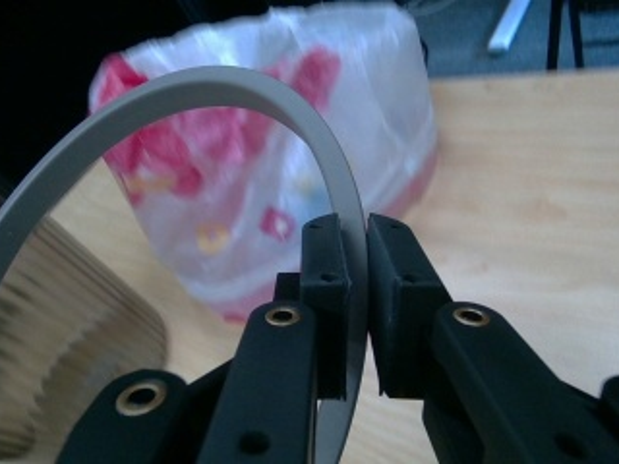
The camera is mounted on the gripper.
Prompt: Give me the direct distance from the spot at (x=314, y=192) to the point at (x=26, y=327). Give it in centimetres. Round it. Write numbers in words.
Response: Twenty-four centimetres

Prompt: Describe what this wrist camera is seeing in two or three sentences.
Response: A black two-fingered gripper is closed on a curved grey strip that arches up in front of the camera. Behind it, a light wooden surface holds a white plastic bag with pink and yellow markings, and a ribbed, brownish object is partly visible on the left. The background is dark at the upper left, with a blue-grey floor at the upper right.

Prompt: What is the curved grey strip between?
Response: The curved grey strip is between the two black gripper fingers.

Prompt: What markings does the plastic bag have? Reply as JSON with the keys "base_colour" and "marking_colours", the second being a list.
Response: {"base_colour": "white", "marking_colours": ["pink", "yellow"]}

